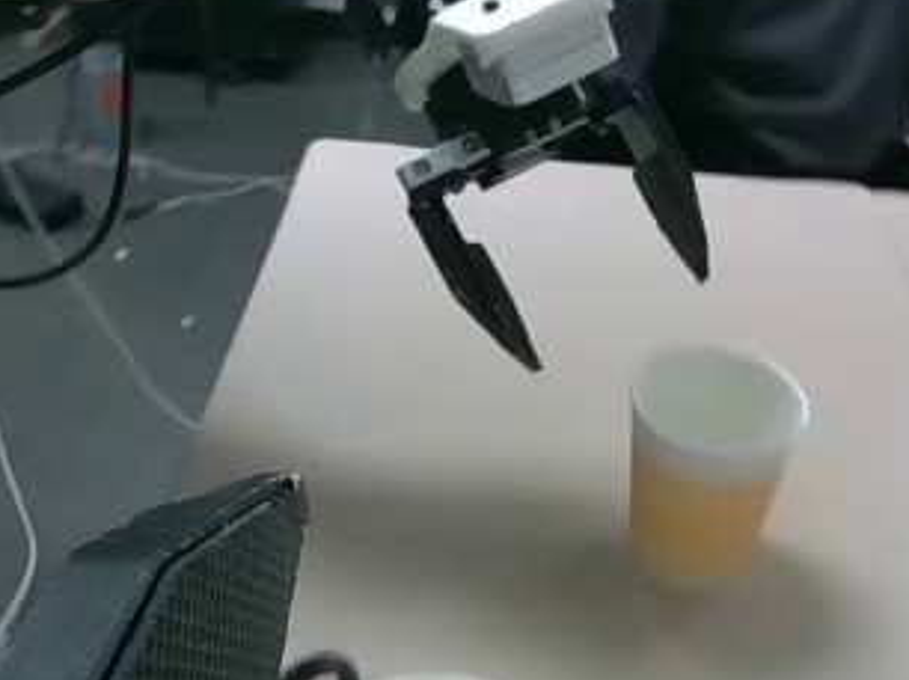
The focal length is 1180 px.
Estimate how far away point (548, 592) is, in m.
0.478
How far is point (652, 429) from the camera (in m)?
0.451
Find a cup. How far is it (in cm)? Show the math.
Location: (717, 408)
Opposite edges: (634, 464), (786, 468)
Span in the image = sqrt((786 - 634)^2 + (468 - 464)^2) = 152 px
Actual span: about 5.9 cm
Depth = focal length * actual span / span in the image = 1180 * 5.9 / 152 = 45.8 cm
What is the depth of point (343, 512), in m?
0.504
